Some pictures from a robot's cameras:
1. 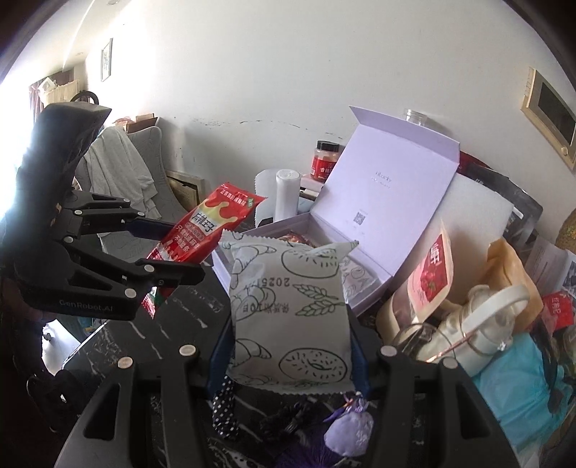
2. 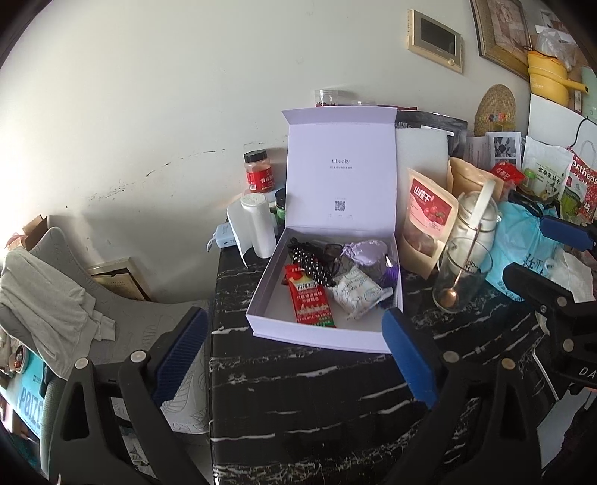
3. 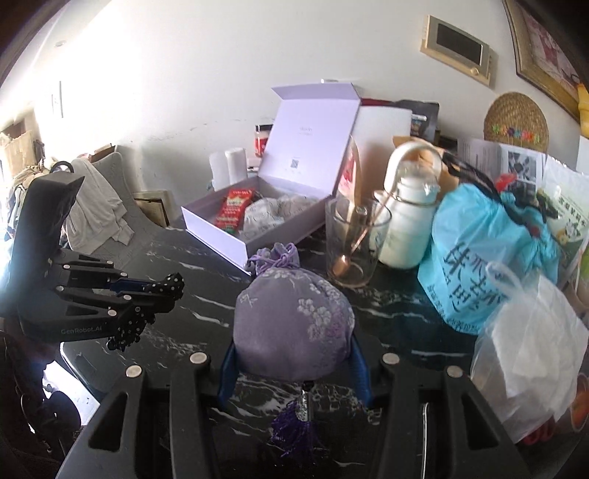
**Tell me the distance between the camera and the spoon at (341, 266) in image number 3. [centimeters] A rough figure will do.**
~30 centimetres

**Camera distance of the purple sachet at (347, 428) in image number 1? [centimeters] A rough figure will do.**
~18 centimetres

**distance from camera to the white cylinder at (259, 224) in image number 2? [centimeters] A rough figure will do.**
~44 centimetres

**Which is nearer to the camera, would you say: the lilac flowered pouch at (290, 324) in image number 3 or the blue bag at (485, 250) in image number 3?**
the lilac flowered pouch

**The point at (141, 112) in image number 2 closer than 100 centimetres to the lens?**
yes

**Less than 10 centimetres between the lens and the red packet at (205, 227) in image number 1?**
no

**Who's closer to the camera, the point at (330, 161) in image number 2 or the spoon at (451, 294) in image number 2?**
the spoon at (451, 294) in image number 2

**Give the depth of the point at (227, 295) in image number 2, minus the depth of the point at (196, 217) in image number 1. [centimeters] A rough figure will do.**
24 centimetres

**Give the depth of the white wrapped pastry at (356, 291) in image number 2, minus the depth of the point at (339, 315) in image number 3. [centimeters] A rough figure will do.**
24 centimetres

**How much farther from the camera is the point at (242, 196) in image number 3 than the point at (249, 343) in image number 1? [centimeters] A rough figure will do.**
38 centimetres

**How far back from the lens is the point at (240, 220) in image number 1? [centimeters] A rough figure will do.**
~17 centimetres

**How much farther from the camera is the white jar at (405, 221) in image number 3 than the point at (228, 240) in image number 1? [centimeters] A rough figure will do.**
16 centimetres

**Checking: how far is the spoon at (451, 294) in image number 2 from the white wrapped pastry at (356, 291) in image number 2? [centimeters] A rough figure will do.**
~16 centimetres

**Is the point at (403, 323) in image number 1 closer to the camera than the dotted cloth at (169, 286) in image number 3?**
no

